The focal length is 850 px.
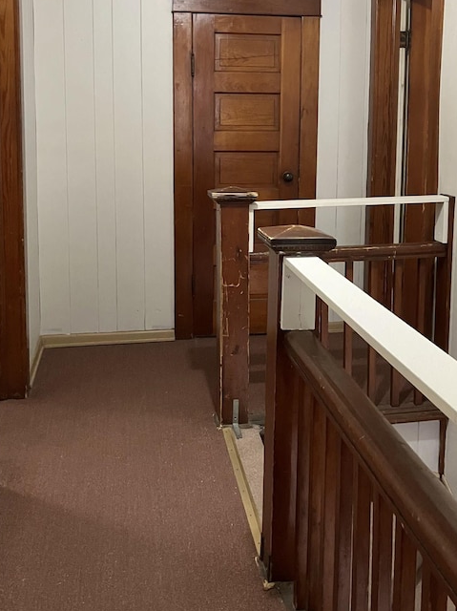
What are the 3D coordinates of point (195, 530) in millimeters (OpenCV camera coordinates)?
(-106, 719, 2714)

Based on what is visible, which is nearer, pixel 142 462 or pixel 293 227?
pixel 293 227

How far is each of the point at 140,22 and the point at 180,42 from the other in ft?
0.81

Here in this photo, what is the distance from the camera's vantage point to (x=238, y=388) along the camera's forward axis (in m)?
3.61

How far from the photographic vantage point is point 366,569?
1.64 m

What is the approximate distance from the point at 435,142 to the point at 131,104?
182 cm

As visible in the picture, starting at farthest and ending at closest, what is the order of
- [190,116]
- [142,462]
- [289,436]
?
[190,116] → [142,462] → [289,436]

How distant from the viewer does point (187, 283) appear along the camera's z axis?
5.03 meters

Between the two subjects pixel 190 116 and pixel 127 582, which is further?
pixel 190 116

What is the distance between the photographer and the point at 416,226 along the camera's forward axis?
438 cm

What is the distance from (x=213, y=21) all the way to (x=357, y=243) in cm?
157

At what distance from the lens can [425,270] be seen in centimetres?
373

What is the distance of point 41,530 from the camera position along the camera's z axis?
2718 millimetres

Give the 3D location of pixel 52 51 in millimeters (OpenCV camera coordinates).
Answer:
(-967, -1402, 4678)

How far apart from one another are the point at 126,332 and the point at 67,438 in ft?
5.23

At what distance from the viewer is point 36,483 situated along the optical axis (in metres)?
3.06

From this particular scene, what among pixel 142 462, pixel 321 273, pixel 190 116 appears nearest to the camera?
pixel 321 273

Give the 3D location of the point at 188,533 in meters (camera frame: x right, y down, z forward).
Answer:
(-0.13, 0.72, 2.70)

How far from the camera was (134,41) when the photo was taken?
4.75 metres

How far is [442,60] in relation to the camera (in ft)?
12.5

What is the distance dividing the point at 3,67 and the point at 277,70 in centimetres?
169

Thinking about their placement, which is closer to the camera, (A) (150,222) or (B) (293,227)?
(B) (293,227)

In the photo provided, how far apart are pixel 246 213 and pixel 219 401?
2.65ft
